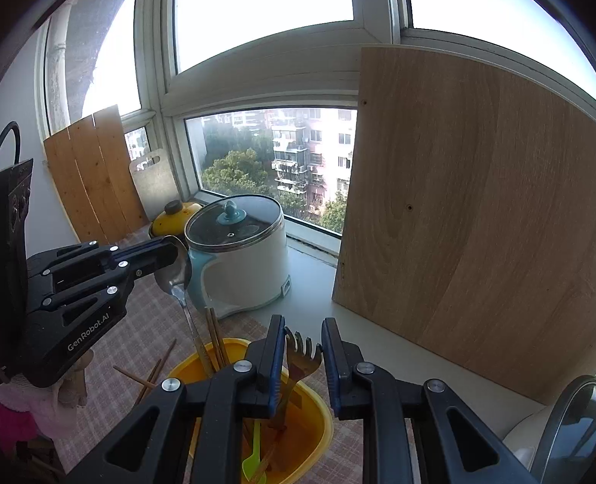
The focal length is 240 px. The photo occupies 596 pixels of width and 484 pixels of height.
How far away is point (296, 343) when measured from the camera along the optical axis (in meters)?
0.122

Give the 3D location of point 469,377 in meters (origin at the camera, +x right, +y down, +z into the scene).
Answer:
(0.279, 0.211, 0.255)

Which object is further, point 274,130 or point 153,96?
point 153,96

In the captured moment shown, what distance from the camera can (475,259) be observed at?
0.228 metres

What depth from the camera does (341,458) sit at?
0.194 metres

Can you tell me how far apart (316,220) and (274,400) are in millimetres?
508

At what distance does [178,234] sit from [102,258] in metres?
0.390

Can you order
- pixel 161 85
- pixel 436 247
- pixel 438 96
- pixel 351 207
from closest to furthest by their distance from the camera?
pixel 438 96, pixel 436 247, pixel 351 207, pixel 161 85

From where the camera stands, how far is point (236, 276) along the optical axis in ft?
1.131

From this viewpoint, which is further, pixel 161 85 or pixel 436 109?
pixel 161 85

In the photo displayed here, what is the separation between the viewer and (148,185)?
671 millimetres

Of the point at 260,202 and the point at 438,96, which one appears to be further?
the point at 260,202

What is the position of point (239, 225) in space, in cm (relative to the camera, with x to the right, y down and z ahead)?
(-9.0, -2.6, 35.8)

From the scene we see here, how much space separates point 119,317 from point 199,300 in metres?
0.229

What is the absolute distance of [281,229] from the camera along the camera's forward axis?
0.375m

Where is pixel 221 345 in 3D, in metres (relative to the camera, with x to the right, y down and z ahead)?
(-0.072, 0.095, 0.196)

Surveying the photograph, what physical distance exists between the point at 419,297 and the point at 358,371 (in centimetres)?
27.4

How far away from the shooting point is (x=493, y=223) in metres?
0.200

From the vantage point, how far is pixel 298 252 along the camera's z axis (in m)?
0.536

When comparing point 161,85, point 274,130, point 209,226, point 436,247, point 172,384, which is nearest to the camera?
point 172,384

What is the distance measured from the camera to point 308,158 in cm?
48.3

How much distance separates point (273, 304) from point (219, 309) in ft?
0.331

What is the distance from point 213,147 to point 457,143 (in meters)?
0.668
